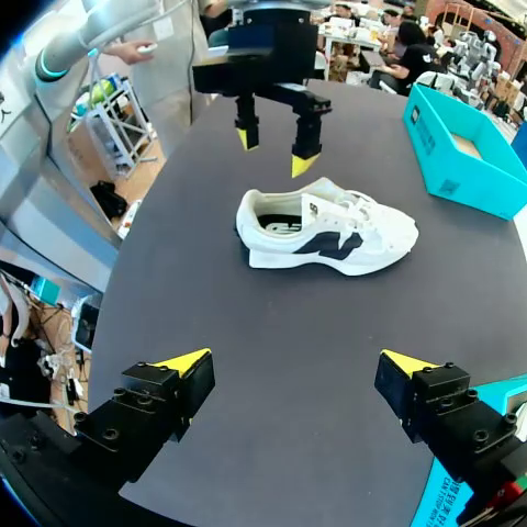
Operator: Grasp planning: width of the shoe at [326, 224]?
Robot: about 12.5 cm
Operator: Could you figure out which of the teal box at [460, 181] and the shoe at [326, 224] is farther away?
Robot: the teal box
